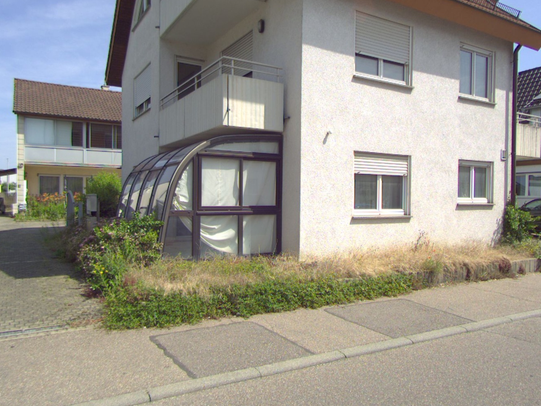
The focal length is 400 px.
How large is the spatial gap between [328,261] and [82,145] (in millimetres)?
20684

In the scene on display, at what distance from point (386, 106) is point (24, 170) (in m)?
22.0

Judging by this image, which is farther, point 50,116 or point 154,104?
point 50,116

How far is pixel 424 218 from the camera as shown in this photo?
9420 mm

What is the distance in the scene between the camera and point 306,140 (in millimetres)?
7551

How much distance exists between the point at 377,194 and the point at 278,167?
7.71 ft

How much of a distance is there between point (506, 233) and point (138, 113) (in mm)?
10533

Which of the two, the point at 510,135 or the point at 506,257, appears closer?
the point at 506,257

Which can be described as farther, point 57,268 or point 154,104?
point 154,104

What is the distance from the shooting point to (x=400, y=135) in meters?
8.95

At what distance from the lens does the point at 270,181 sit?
7.92 metres

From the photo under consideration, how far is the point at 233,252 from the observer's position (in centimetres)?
736

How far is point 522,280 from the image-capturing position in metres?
8.11

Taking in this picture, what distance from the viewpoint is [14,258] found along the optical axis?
762 centimetres

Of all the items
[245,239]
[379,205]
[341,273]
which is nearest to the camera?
[341,273]

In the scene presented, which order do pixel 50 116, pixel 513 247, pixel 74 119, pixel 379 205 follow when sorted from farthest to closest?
pixel 74 119
pixel 50 116
pixel 513 247
pixel 379 205

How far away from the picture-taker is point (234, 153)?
738 cm

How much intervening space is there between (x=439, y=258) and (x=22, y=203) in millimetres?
20134

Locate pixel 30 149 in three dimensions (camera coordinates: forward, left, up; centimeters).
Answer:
(2152, 1341, 285)

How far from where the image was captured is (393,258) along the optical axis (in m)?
7.57

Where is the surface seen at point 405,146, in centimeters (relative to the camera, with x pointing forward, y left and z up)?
(905, -292, 118)

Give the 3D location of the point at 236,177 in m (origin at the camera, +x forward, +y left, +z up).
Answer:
(7.53, 0.65, 0.47)

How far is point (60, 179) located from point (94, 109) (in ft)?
15.5
